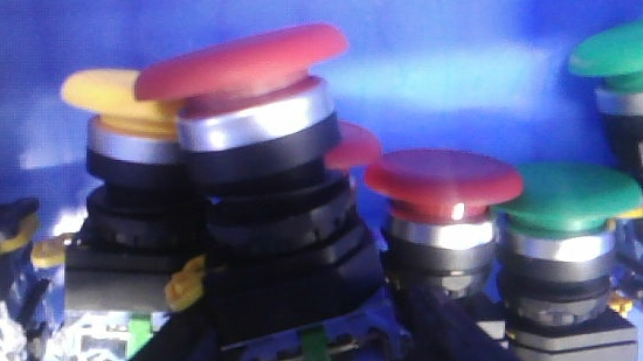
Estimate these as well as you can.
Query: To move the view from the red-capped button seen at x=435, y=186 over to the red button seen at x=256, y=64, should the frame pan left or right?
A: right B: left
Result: B
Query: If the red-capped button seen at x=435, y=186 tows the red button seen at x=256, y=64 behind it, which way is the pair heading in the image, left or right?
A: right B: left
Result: A
